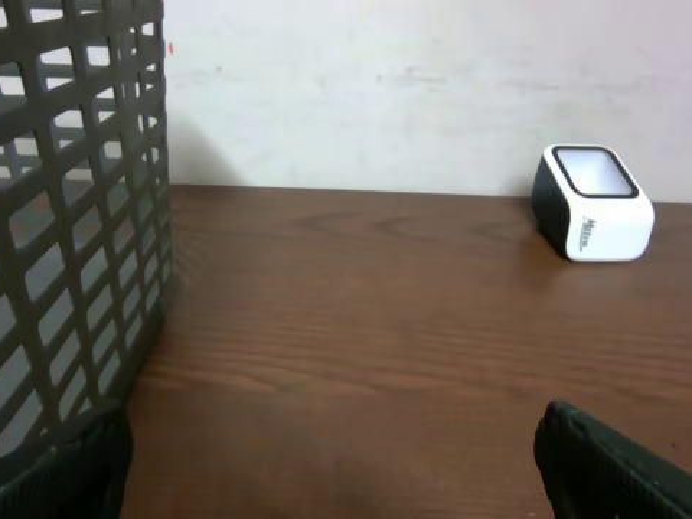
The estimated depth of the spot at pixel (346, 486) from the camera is 0.27 m.
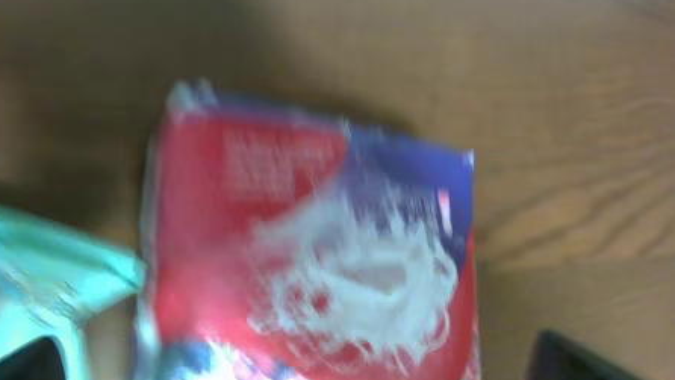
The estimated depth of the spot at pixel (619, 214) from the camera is 0.36 m.
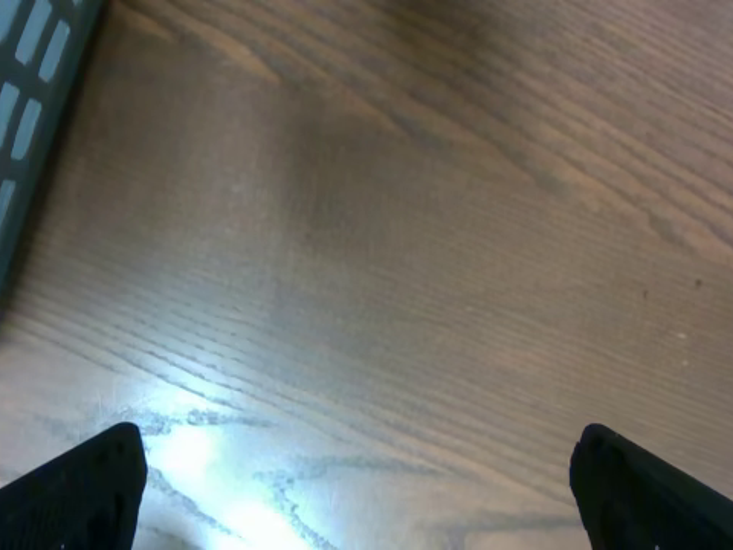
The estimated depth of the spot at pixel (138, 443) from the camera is 0.09 m.
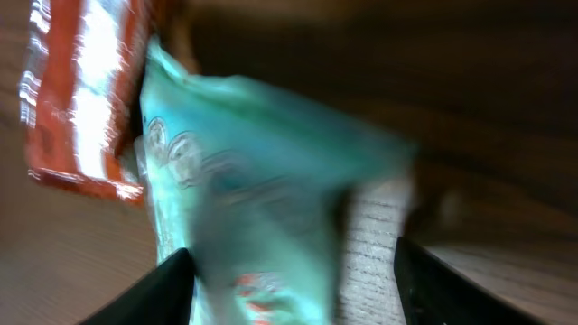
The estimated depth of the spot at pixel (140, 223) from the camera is 0.15 m.
